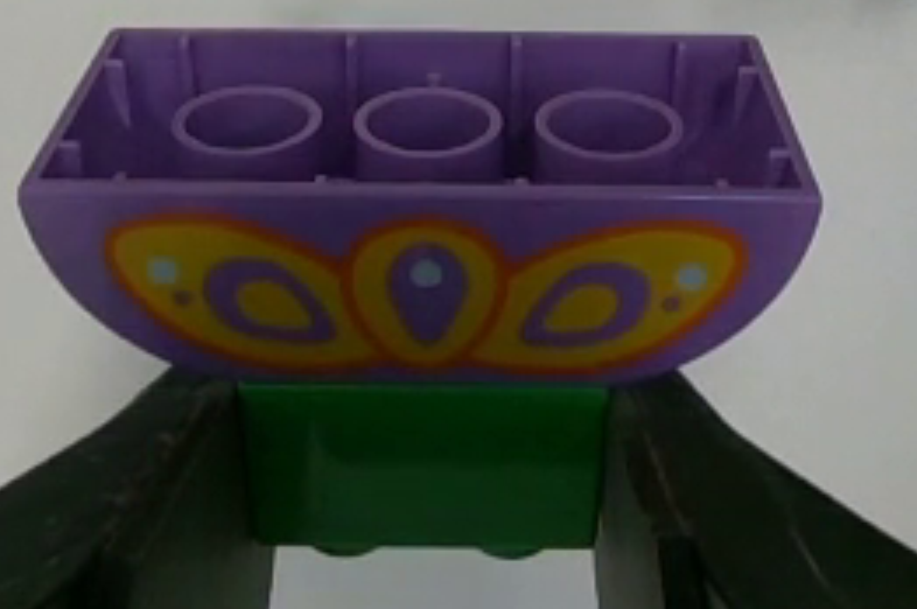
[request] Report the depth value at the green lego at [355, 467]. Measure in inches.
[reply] About 4.8 in
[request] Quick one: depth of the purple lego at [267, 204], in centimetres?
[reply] About 10.6 cm
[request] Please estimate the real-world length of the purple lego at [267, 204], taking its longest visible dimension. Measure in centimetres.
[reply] About 6.2 cm
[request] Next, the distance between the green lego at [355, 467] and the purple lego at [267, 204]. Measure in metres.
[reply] About 0.030 m
